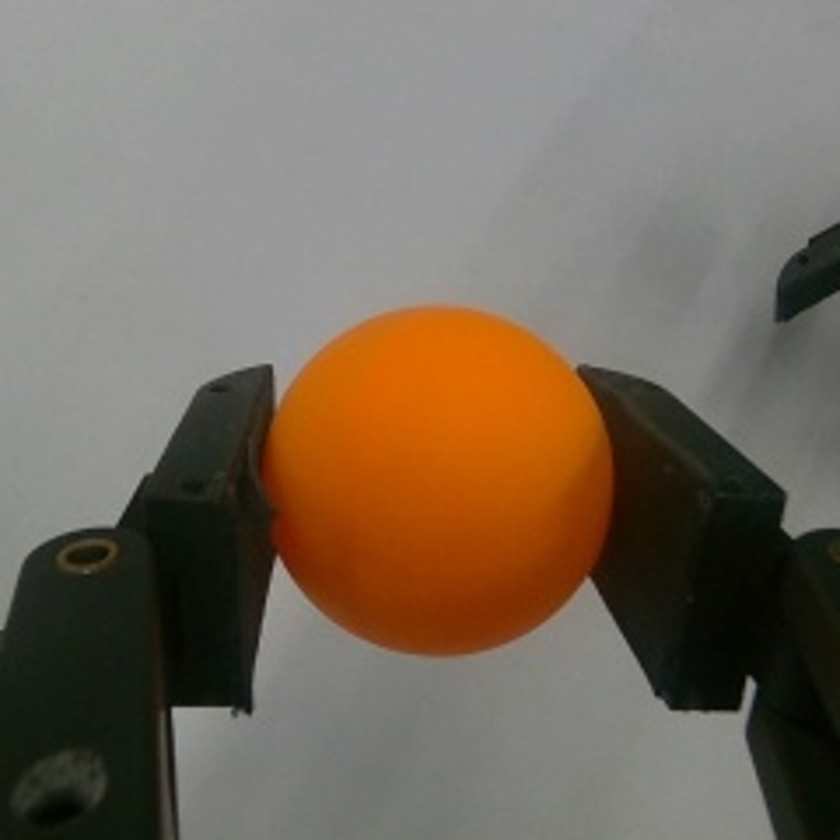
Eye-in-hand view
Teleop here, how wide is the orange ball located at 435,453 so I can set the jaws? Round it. 4 cm
